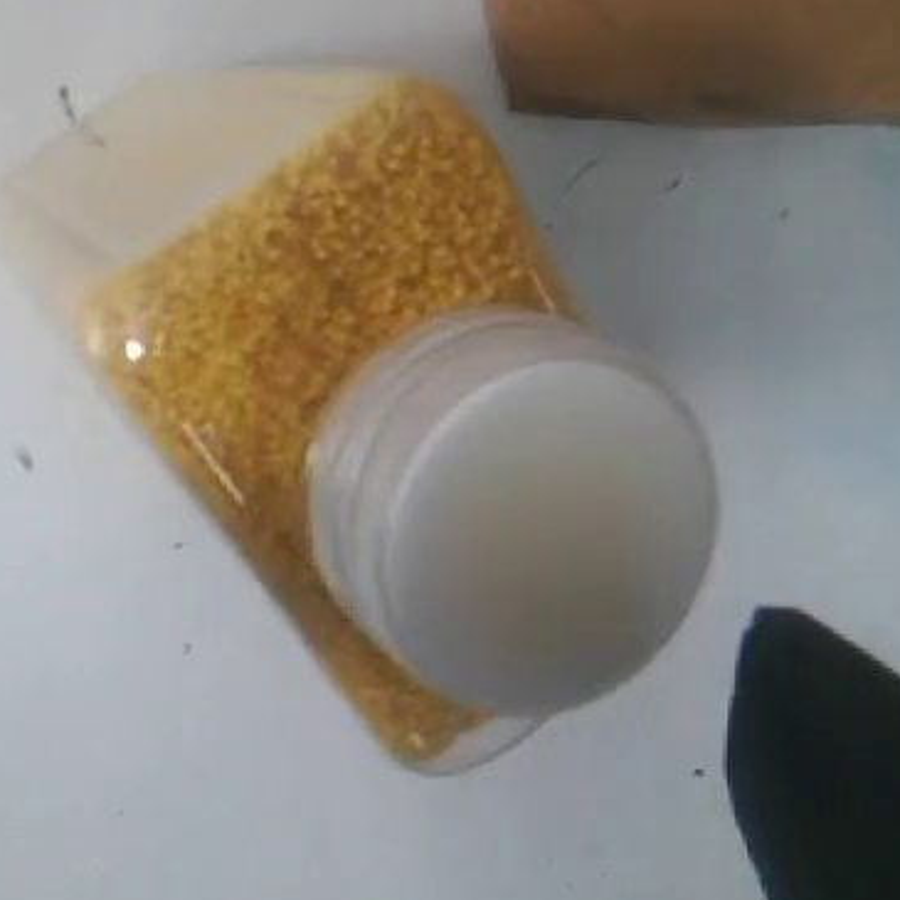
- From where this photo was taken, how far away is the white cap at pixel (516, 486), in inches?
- 4.8 inches
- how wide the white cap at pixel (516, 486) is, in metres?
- 0.042 metres
